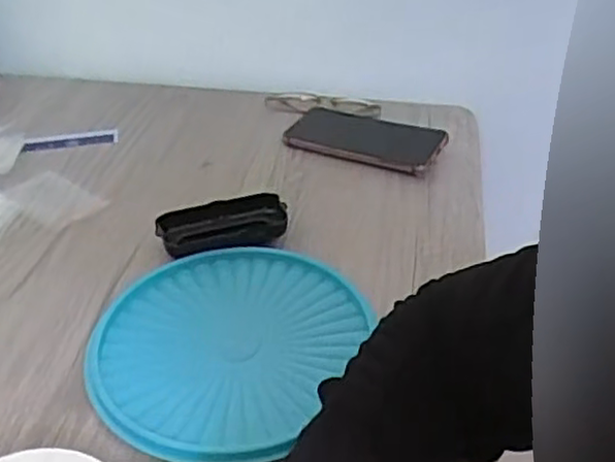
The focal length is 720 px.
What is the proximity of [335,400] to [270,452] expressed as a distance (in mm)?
63

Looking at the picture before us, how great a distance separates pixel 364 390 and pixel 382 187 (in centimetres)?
31.4

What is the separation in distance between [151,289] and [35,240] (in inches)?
5.44

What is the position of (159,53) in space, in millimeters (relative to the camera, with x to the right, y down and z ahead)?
(-185, -224, 914)

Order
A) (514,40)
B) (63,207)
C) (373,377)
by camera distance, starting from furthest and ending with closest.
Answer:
1. (514,40)
2. (63,207)
3. (373,377)

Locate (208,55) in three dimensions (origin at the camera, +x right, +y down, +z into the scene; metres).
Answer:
(-0.122, -0.219, 0.903)

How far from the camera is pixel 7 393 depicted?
51.0 centimetres

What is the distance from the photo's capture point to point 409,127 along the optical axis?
0.763 meters

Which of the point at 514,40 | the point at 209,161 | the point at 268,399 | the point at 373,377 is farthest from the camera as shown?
the point at 514,40

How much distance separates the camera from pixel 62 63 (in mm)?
980

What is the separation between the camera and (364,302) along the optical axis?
1.842 ft

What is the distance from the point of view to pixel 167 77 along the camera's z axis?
0.986 meters

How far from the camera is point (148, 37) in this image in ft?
2.857

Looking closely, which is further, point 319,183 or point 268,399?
point 319,183

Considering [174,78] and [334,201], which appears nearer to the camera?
[334,201]

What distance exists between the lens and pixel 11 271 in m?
0.607

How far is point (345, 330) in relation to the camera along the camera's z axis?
545 mm

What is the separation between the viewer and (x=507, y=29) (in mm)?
884

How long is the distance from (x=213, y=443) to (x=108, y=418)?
0.256 ft

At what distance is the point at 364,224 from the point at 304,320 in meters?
0.156

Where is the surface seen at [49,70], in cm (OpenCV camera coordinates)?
(-35.1, -21.8, 99.7)

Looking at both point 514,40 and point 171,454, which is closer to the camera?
point 171,454

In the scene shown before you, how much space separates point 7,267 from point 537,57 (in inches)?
27.30
